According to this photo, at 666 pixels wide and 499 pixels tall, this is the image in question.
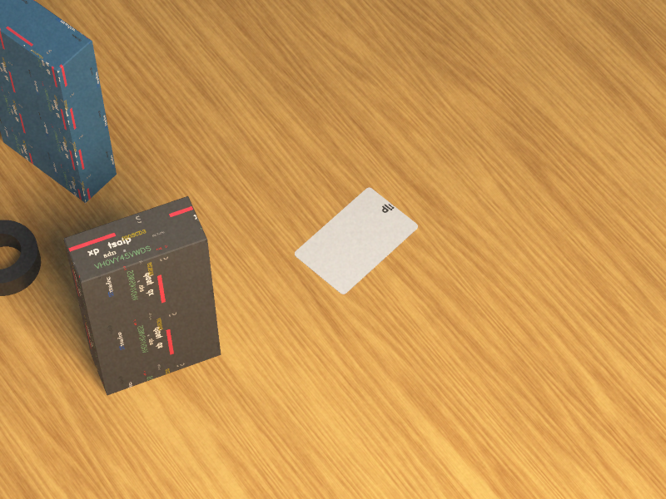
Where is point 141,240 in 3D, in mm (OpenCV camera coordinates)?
(-129, -6, 1313)

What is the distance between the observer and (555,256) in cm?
149.8

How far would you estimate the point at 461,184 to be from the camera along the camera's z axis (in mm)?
1533

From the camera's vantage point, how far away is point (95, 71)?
1.421m

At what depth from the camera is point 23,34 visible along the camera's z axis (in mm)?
1395

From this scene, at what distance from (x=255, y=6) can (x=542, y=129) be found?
0.265 m

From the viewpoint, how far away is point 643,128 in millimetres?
1560

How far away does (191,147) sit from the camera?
155.4 cm

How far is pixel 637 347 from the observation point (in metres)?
1.456

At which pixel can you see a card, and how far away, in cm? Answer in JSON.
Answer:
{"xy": [355, 240], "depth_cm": 150.6}

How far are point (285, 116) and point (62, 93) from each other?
0.229m

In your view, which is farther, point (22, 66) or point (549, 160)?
point (549, 160)

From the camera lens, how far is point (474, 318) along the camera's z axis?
1.470m

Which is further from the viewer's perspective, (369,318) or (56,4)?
(56,4)

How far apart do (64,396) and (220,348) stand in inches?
4.72

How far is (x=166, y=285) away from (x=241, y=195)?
0.665 ft

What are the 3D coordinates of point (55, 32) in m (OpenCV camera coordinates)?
(-0.199, -0.156, 1.396)

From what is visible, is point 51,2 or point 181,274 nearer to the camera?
point 181,274
